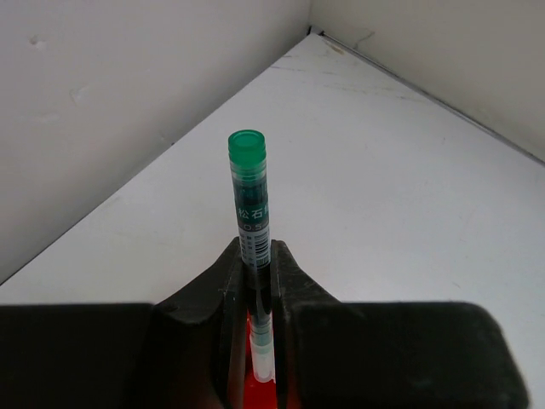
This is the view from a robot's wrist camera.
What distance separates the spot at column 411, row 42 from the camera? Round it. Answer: ~53 cm
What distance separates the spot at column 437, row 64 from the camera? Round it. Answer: ~53 cm
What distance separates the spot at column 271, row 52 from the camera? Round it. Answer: ~57 cm
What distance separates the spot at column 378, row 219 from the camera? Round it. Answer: ~43 cm
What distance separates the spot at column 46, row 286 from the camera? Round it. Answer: ~34 cm
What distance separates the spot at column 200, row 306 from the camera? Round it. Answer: ~8 cm
